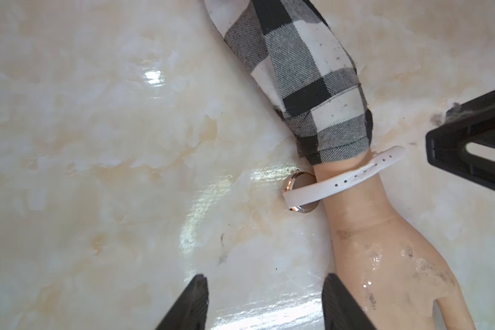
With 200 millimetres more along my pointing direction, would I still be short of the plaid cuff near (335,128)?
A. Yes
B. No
B
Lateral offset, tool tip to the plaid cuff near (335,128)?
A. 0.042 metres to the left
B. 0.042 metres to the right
B
